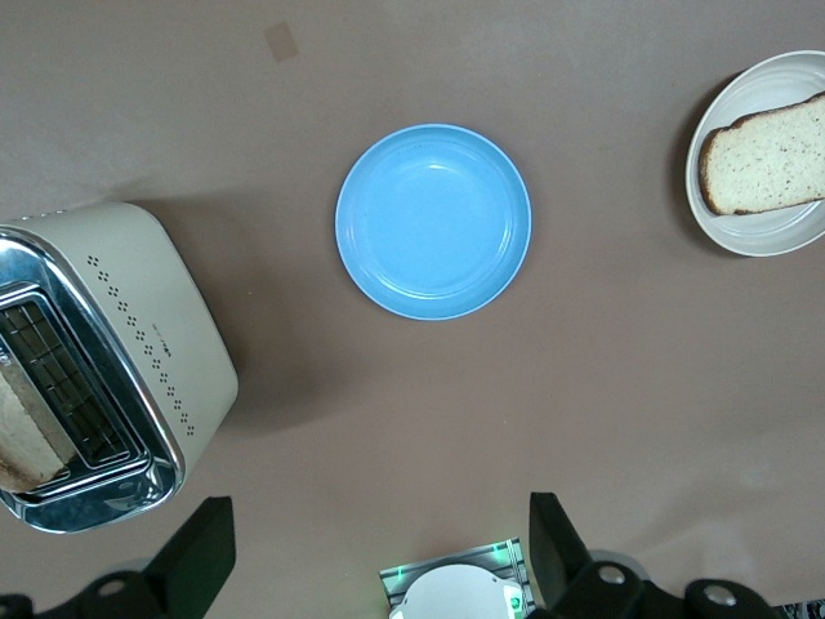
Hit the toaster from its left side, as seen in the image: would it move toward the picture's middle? yes
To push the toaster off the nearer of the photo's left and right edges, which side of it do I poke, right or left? right
